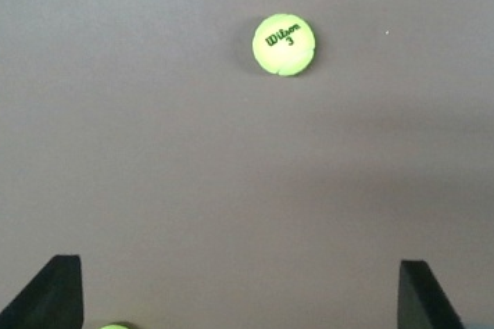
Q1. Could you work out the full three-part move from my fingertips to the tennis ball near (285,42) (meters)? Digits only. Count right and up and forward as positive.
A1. [0.02, 0.07, 0.42]

